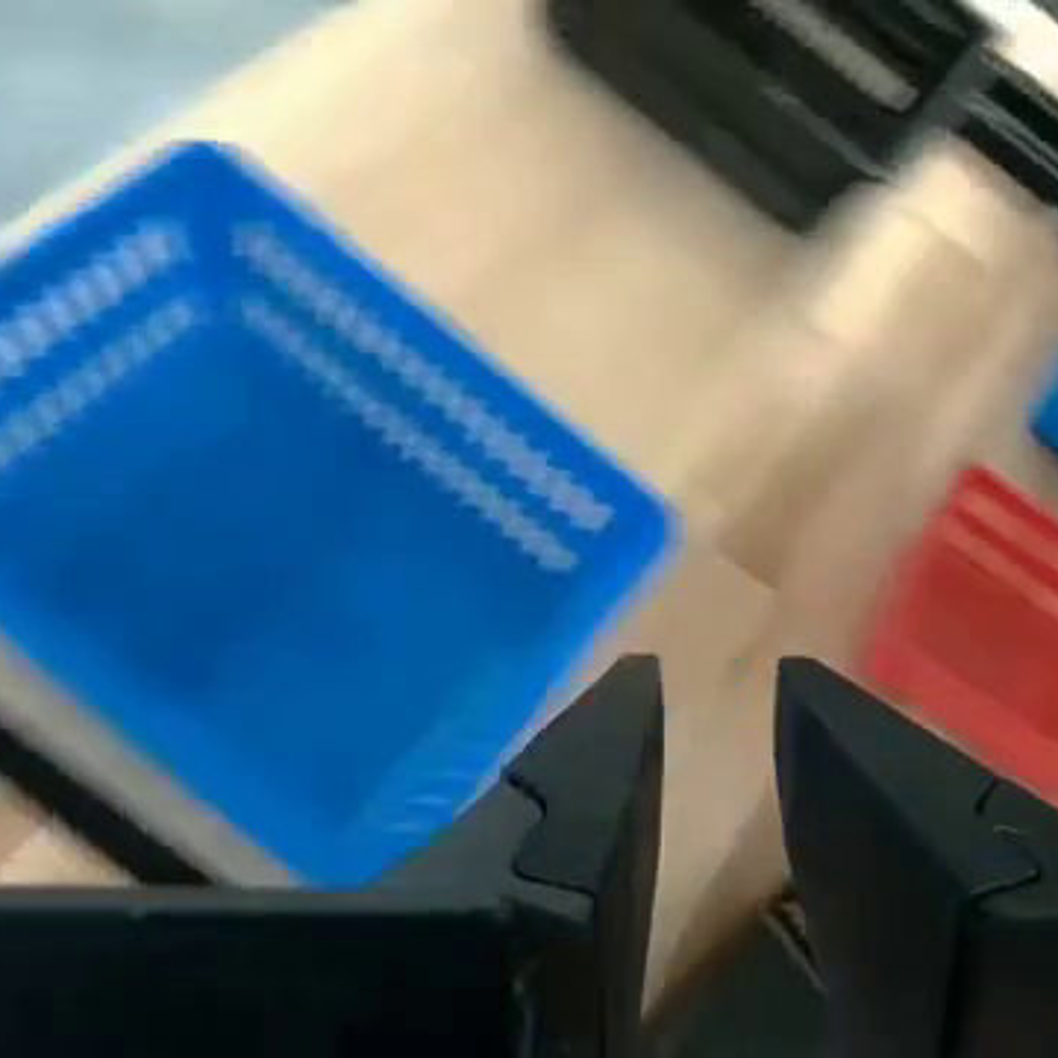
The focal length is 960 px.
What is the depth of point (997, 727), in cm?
46.0
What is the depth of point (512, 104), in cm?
33.8
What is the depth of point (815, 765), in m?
0.09
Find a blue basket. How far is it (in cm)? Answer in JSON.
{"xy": [283, 530], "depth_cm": 25.8}
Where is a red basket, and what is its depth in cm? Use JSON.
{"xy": [1035, 650], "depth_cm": 50.7}
